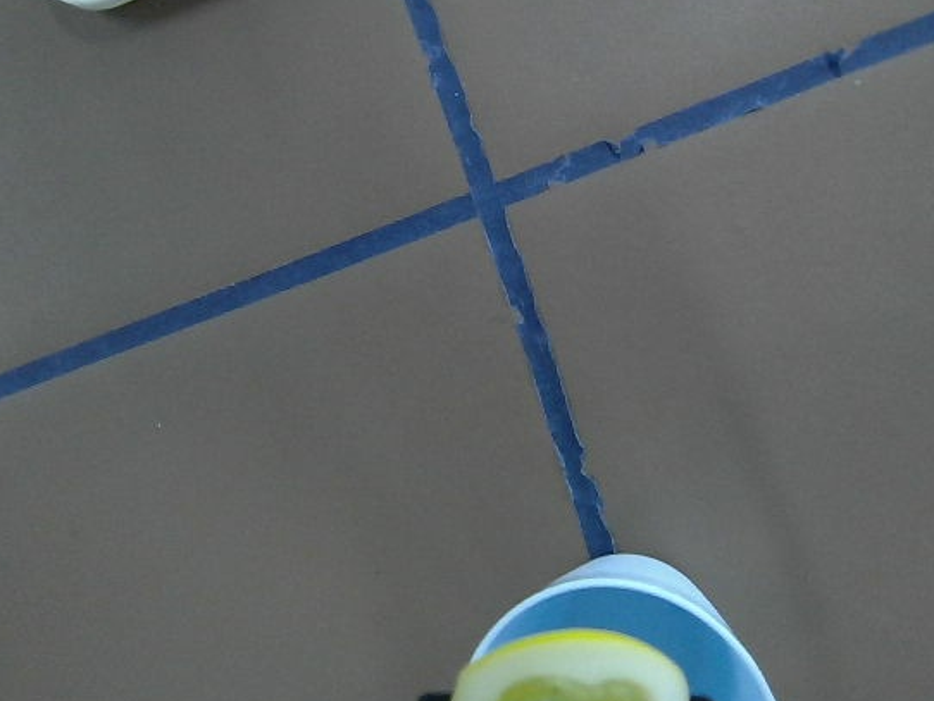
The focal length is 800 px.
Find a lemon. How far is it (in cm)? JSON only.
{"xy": [571, 676], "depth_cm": 12.9}
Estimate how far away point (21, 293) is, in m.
0.332
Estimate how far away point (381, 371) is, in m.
0.295
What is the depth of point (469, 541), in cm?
28.2
